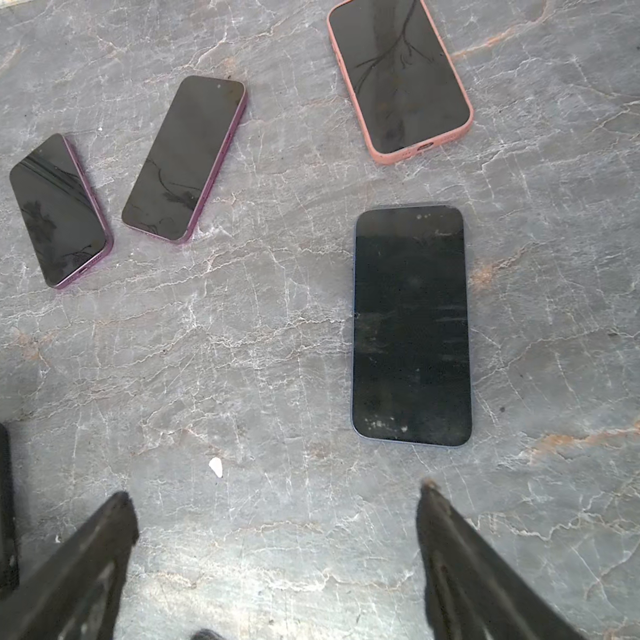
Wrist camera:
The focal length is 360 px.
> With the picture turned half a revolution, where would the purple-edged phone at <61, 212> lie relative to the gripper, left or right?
right
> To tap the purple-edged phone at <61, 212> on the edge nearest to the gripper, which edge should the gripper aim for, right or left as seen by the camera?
right
